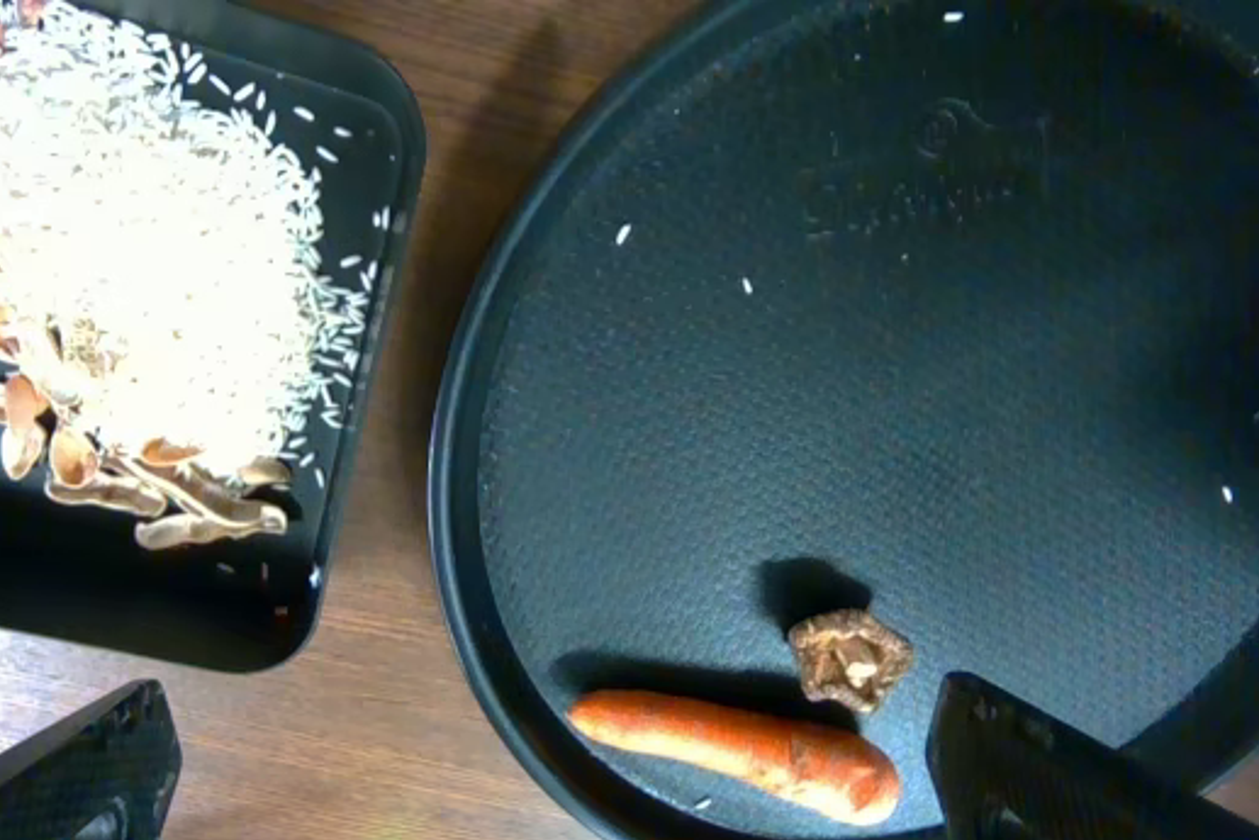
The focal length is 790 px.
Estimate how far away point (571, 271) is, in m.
0.257
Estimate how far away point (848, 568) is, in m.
0.299
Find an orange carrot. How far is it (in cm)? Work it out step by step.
Location: (797, 758)
Edges: (592, 694), (897, 794)
Apparent size = √((897 - 592)² + (794 - 694)²) = 321 px
Real size ≈ 12.1 cm
Distance = focal length × real size / apparent size = 790 × 12.1 / 321 = 29.8 cm
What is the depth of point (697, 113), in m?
0.246
